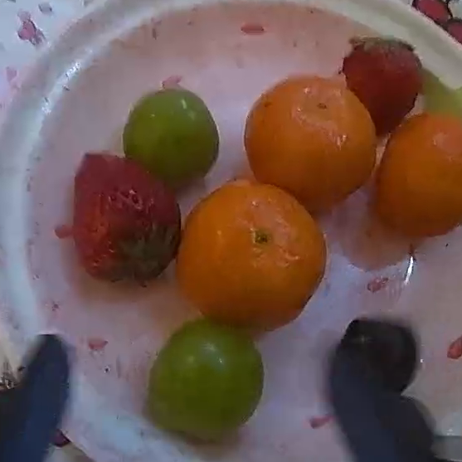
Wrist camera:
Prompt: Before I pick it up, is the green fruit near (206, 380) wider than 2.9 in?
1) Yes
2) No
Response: 2

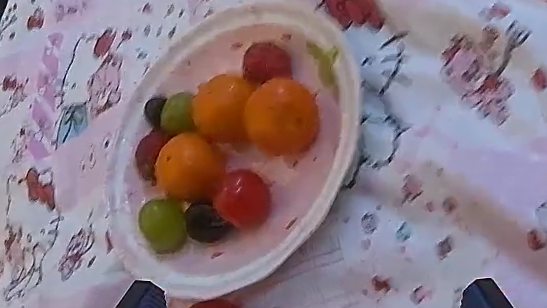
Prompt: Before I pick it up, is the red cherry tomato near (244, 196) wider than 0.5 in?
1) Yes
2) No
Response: 1

